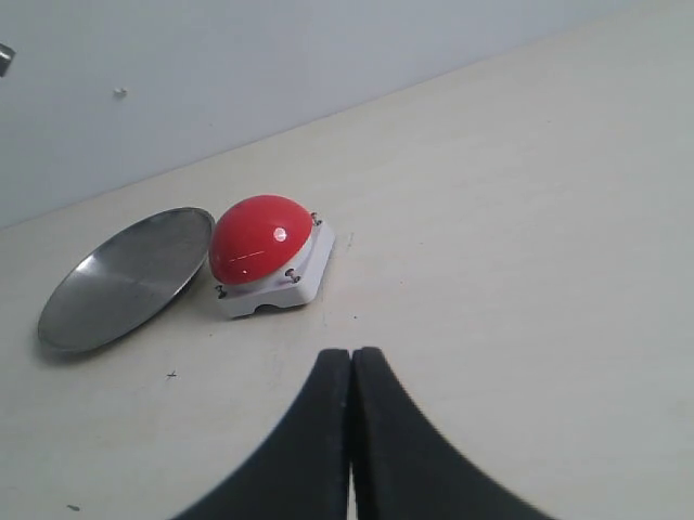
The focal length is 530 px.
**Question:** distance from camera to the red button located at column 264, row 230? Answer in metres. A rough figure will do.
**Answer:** That's 0.41 m.

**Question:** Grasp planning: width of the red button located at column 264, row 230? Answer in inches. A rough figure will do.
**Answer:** Looks like 3 in.

